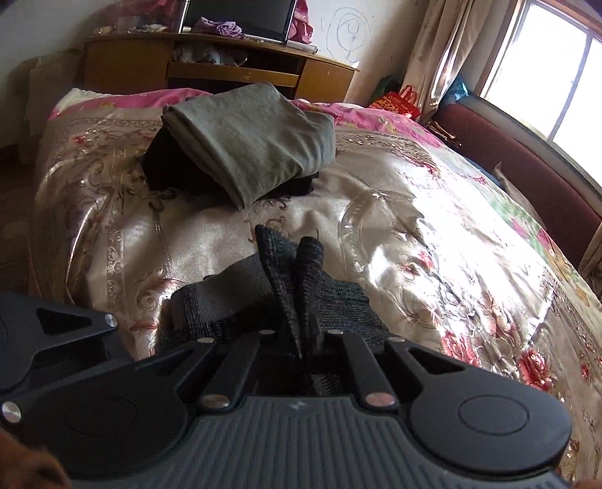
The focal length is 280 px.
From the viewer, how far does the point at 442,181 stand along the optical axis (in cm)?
62.4

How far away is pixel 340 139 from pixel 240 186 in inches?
17.94

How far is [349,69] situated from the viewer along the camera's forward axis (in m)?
1.277

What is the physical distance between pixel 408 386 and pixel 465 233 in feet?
1.738

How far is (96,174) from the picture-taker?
286 millimetres

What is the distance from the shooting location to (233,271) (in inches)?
8.82

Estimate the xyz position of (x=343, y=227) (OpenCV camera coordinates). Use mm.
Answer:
(62, -34, 366)

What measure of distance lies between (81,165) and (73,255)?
16.8 centimetres

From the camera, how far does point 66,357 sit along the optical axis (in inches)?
3.02

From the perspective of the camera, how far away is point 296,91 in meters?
1.243

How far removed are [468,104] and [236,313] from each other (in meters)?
2.477

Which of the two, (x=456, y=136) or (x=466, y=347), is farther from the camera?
(x=456, y=136)

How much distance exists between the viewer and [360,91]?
2.111 meters

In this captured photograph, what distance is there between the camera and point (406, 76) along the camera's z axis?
6.270ft

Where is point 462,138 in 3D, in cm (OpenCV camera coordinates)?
(127.9, -87.7, 175.2)

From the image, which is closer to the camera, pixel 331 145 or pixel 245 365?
pixel 245 365

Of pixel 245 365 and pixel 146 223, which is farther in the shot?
pixel 146 223
